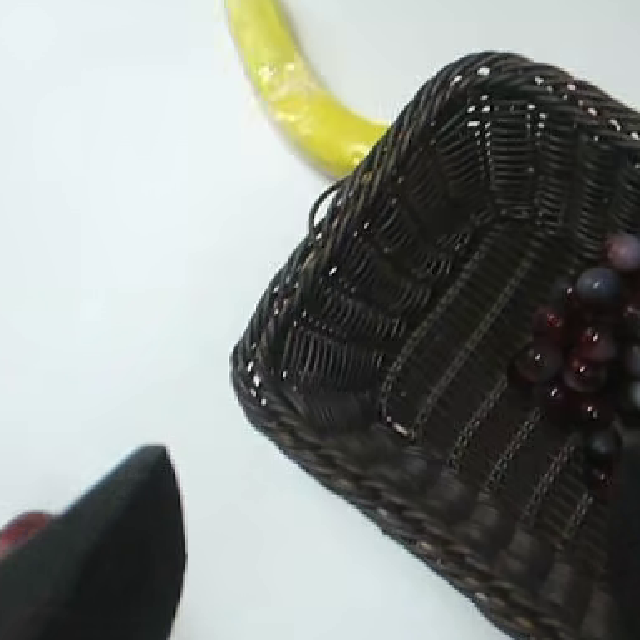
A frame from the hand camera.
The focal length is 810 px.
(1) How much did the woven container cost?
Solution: Can't tell from the photo.
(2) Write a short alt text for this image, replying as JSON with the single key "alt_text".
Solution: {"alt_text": "A dark woven basket holding a bunch of dark red grapes, with a curved yellow object beside it on a white surface"}
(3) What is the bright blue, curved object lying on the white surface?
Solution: It's yellow, not blue.
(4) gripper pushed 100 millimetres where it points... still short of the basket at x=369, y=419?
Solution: yep
